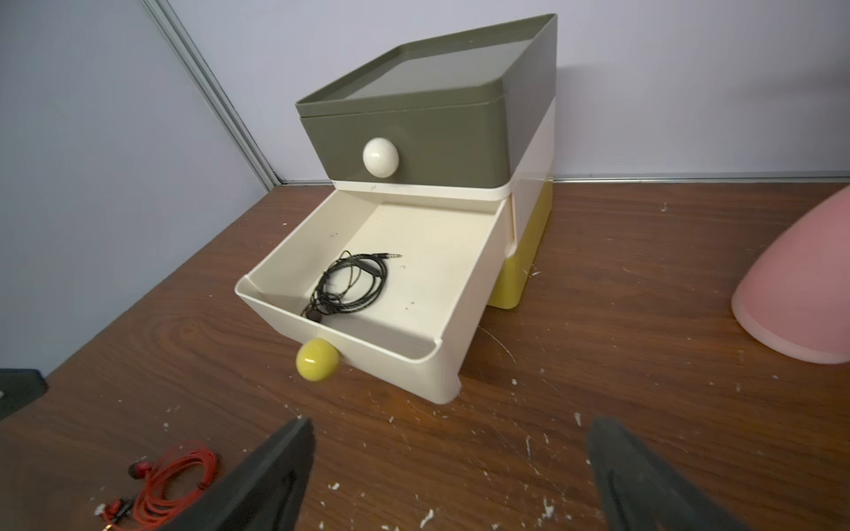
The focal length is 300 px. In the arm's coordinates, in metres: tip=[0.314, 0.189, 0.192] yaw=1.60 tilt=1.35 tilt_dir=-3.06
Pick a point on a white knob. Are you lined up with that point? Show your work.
White knob: pixel (380, 157)
Going straight down, the gripper lands: below the image
Gap right in the image ~ -0.045 m
Gap up in the image ~ 0.194 m
Image right, in the arm's axes = (cos(yaw), sin(yaw)) = (cos(1.60), sin(1.60)) = (-0.029, 1.000)
Image up, in the arm's axes = (-sin(yaw), cos(yaw)) = (-1.000, -0.029)
Move = gap right * image right + gap up * image up = -0.045 * (-0.029, 1.000) + 0.194 * (-1.000, -0.029) = (-0.193, -0.051) m
Goal = tip + move = (0.314, 0.189) + (-0.193, -0.051) = (0.121, 0.138) m
Length of the move = sqrt((-0.193)**2 + (-0.051)**2) = 0.200 m
Lined up (within 0.02 m)? 0.200 >= 0.02, so no
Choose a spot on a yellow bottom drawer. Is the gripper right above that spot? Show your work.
Yellow bottom drawer: pixel (519, 275)
Going straight down, the gripper lands: below the image
Gap right in the image ~ 0.056 m
Gap up in the image ~ 0.200 m
Image right, in the arm's axes = (cos(yaw), sin(yaw)) = (cos(1.60), sin(1.60)) = (-0.029, 1.000)
Image up, in the arm's axes = (-sin(yaw), cos(yaw)) = (-1.000, -0.029)
Move = gap right * image right + gap up * image up = 0.056 * (-0.029, 1.000) + 0.200 * (-1.000, -0.029) = (-0.202, 0.050) m
Goal = tip + move = (0.314, 0.189) + (-0.202, 0.050) = (0.112, 0.239) m
Length of the move = sqrt((-0.202)**2 + 0.050**2) = 0.208 m
Lined up (within 0.02 m)? 0.208 >= 0.02, so no
